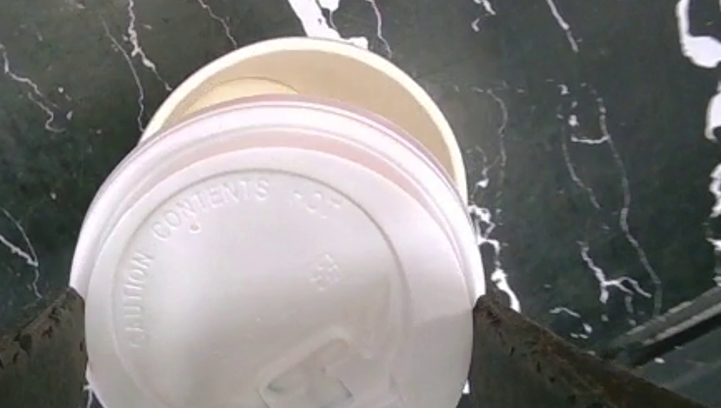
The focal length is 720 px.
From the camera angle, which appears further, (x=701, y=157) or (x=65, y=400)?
(x=701, y=157)

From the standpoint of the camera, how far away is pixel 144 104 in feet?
0.82

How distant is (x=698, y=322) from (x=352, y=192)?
26.9cm

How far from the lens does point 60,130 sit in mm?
244

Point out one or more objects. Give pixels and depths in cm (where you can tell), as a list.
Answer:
- small brown kraft-paper cup (328, 69)
- round white plastic lid (277, 320): 13.9 cm

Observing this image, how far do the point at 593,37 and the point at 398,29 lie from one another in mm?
81

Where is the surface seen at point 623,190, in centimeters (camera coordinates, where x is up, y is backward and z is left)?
(0.5, -31.6, -11.0)

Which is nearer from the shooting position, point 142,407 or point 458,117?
point 142,407

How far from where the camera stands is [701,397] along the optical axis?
0.36m

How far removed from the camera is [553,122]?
11.78 inches

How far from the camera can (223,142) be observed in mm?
130

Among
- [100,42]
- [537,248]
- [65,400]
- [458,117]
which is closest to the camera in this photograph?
[65,400]

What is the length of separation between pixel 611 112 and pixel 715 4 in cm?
6.0

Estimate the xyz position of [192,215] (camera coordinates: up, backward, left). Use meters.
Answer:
(-0.002, -0.132, 0.032)

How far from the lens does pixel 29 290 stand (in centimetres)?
25.3

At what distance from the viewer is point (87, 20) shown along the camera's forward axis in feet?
0.79

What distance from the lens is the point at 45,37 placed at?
0.776ft
